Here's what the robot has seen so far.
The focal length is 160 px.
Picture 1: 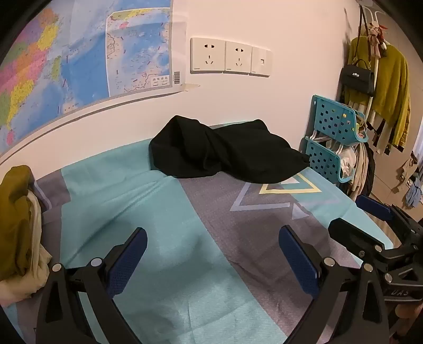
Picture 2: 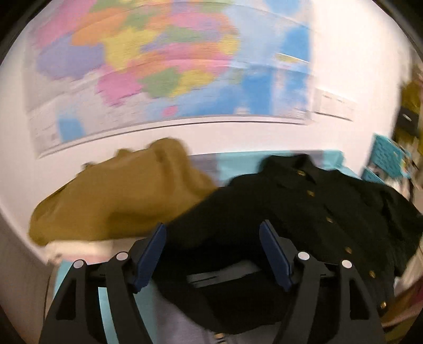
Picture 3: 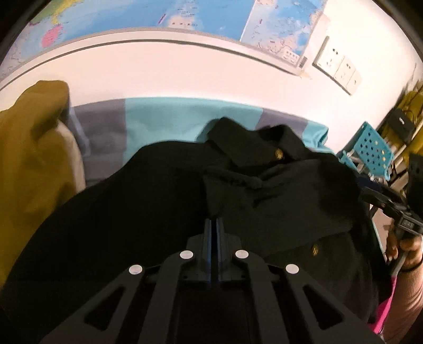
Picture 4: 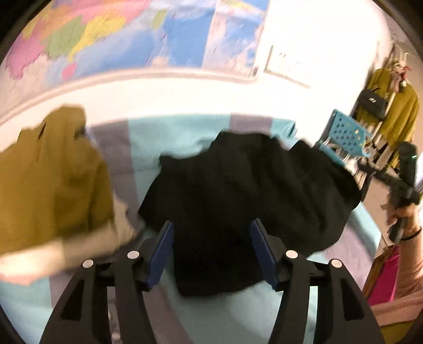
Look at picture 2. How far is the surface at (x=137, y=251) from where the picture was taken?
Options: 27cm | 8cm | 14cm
8cm
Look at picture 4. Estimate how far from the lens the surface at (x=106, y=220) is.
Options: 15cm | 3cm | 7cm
15cm
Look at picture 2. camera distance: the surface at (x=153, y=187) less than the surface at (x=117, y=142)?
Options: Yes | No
Yes
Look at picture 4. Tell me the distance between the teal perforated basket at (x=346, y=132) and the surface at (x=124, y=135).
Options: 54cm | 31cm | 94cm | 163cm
94cm
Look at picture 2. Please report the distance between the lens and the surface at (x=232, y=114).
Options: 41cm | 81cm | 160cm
41cm
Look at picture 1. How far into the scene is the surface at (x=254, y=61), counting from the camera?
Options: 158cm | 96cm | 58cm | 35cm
35cm
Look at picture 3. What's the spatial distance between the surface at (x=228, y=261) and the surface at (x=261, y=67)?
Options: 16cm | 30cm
30cm
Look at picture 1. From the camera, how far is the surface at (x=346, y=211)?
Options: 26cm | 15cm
26cm
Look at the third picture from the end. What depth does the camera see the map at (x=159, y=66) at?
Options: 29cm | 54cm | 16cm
29cm
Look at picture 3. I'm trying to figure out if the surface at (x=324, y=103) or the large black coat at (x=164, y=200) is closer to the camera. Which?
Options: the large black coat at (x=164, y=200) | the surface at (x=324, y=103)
the large black coat at (x=164, y=200)
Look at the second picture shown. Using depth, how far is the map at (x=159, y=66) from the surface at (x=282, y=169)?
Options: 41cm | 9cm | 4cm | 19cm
41cm
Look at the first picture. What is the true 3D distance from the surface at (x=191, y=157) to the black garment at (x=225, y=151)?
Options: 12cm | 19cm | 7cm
7cm
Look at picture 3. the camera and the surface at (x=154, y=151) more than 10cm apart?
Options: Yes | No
Yes
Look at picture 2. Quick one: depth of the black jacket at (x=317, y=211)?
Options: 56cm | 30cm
30cm
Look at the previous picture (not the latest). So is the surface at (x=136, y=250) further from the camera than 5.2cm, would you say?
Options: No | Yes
Yes
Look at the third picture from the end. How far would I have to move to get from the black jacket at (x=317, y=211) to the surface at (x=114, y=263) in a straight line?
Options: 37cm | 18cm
37cm
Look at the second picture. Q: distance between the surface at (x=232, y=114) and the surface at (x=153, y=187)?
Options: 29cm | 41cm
29cm
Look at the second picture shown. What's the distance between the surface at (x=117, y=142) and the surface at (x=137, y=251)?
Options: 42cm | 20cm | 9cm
42cm
